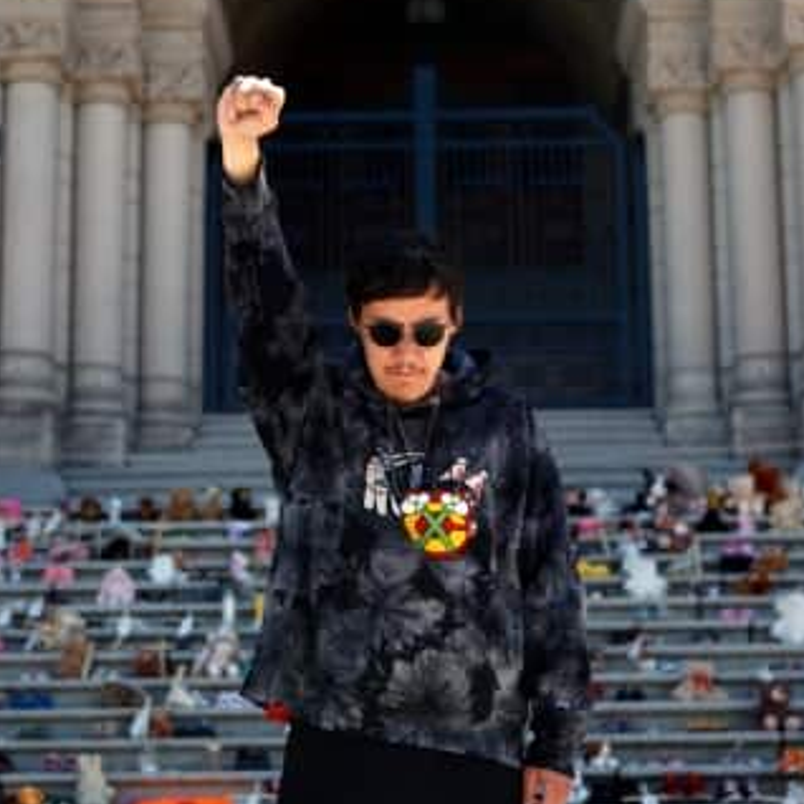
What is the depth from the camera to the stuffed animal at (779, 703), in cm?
997.7
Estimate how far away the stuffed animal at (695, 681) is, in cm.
1033.6
